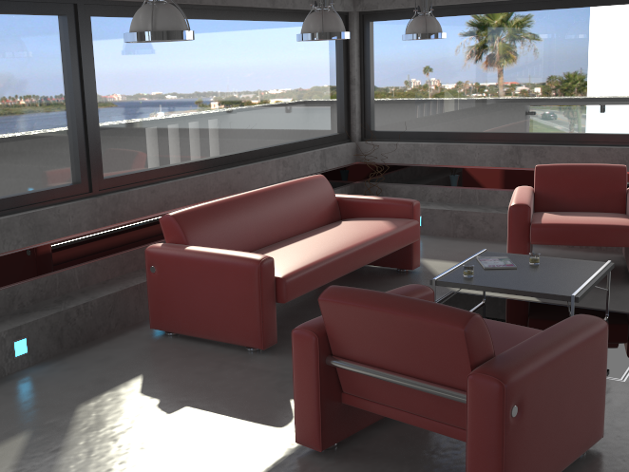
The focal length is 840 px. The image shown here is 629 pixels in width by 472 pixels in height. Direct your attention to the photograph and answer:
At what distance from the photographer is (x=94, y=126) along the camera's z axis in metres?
6.47

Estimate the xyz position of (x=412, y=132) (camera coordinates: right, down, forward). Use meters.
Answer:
(1.12, -1.19, 9.77)

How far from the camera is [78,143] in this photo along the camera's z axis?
249 inches

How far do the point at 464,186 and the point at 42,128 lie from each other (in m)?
4.96

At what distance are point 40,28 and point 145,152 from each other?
1.45 meters

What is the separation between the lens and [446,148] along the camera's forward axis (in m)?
9.46

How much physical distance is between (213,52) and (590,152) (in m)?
3.92

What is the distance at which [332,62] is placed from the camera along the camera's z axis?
966cm

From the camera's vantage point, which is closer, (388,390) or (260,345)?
(388,390)

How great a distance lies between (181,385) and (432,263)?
3.55 metres

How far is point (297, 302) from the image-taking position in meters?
6.91

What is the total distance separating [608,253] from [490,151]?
5.51 ft

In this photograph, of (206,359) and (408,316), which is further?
(206,359)

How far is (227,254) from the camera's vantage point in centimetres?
572

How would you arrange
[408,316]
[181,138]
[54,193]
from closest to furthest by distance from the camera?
[408,316] → [54,193] → [181,138]

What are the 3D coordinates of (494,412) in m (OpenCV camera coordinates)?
(0.73, 0.72, 3.47)

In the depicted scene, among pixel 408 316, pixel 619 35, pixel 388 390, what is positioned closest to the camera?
pixel 408 316

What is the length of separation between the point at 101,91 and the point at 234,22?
192cm

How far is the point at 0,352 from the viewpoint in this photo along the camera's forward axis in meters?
5.35

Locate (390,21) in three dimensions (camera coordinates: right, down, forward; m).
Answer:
(0.86, -2.46, 9.71)

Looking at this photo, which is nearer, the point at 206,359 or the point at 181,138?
the point at 206,359

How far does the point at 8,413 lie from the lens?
15.8 ft

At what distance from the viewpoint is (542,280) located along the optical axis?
19.0 feet
